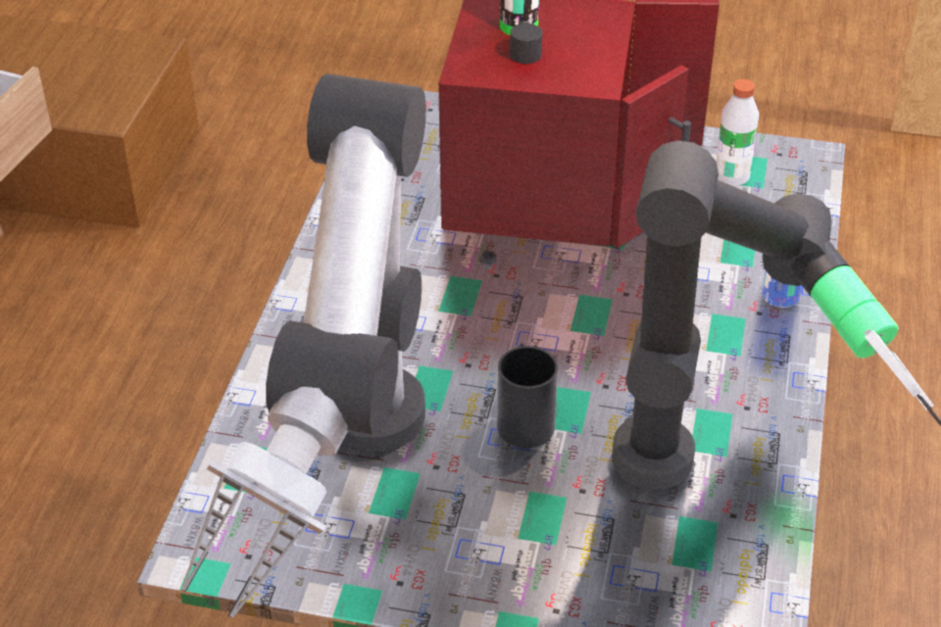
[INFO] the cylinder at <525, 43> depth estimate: 219cm
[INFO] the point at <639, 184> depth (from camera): 227cm
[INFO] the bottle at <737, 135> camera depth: 236cm
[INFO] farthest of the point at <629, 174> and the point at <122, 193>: the point at <122, 193>
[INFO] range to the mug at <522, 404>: 198cm
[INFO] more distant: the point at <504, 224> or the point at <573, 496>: the point at <504, 224>
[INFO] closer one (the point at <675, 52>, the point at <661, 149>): the point at <661, 149>
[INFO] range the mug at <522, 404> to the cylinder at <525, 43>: 53cm
